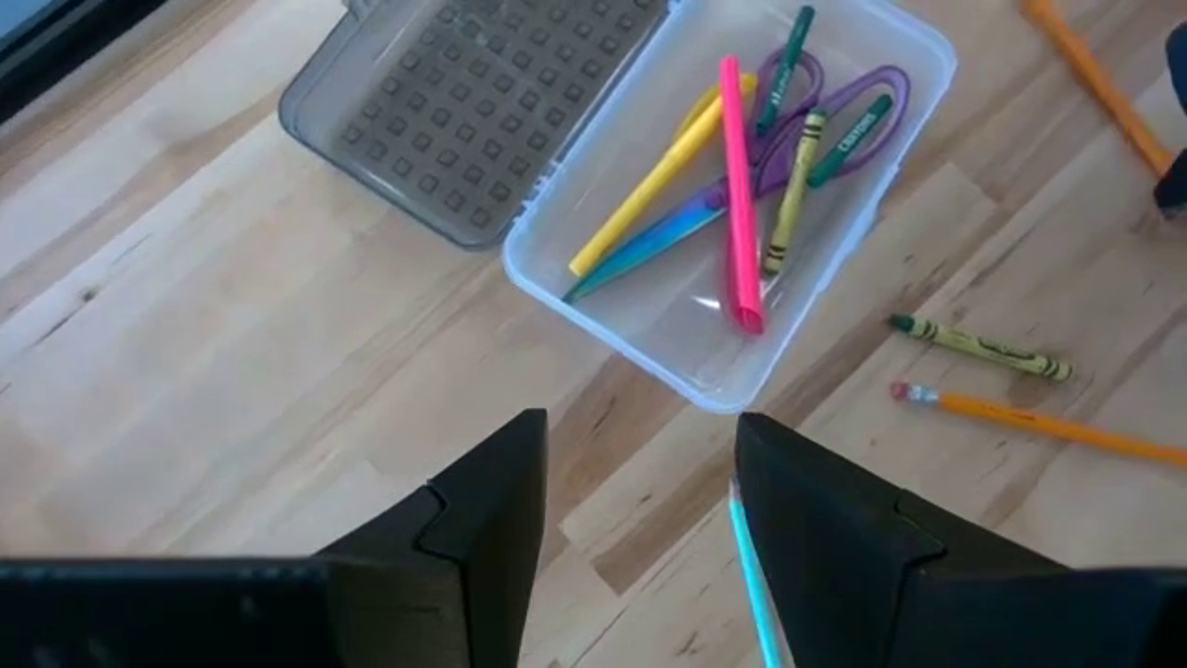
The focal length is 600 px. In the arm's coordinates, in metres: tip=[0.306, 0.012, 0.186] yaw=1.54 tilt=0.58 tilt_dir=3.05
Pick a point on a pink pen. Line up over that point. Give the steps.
Pink pen: pixel (744, 295)
Spot straight below the gripper: (606, 465)
Offset right in the image ~ 0.066 m
Offset up in the image ~ 0.079 m
Image right, in the arm's axes = (cos(yaw), sin(yaw)) = (cos(1.54), sin(1.54)) = (0.031, 1.000)
Image up, in the arm's axes = (-sin(yaw), cos(yaw)) = (-1.000, 0.031)
Move = offset right * image right + offset up * image up = 0.066 * (0.031, 1.000) + 0.079 * (-1.000, 0.031) = (-0.077, 0.068) m
Goal = tip + move = (0.306, 0.012) + (-0.077, 0.068) = (0.229, 0.080) m
Distance to move = sqrt((-0.077)**2 + 0.068**2) = 0.103 m
Lined up before moving (within 0.02 m)? 0.103 >= 0.02, so no
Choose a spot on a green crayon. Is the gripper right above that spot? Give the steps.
Green crayon: pixel (1032, 362)
Spot straight below the gripper: (606, 465)
Offset right in the image ~ 0.211 m
Offset up in the image ~ 0.048 m
Image right, in the arm's axes = (cos(yaw), sin(yaw)) = (cos(1.54), sin(1.54)) = (0.031, 1.000)
Image up, in the arm's axes = (-sin(yaw), cos(yaw)) = (-1.000, 0.031)
Move = offset right * image right + offset up * image up = 0.211 * (0.031, 1.000) + 0.048 * (-1.000, 0.031) = (-0.041, 0.212) m
Goal = tip + move = (0.306, 0.012) + (-0.041, 0.212) = (0.265, 0.224) m
Distance to move = sqrt((-0.041)**2 + 0.212**2) = 0.216 m
Lined up (within 0.02 m)? 0.216 >= 0.02, so no
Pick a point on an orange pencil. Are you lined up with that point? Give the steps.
Orange pencil: pixel (961, 405)
Spot straight below the gripper: (606, 465)
Offset right in the image ~ 0.173 m
Offset up in the image ~ 0.026 m
Image right, in the arm's axes = (cos(yaw), sin(yaw)) = (cos(1.54), sin(1.54)) = (0.031, 1.000)
Image up, in the arm's axes = (-sin(yaw), cos(yaw)) = (-1.000, 0.031)
Move = offset right * image right + offset up * image up = 0.173 * (0.031, 1.000) + 0.026 * (-1.000, 0.031) = (-0.021, 0.174) m
Goal = tip + move = (0.306, 0.012) + (-0.021, 0.174) = (0.285, 0.186) m
Distance to move = sqrt((-0.021)**2 + 0.174**2) = 0.175 m
Lined up (within 0.02 m)? 0.175 >= 0.02, so no
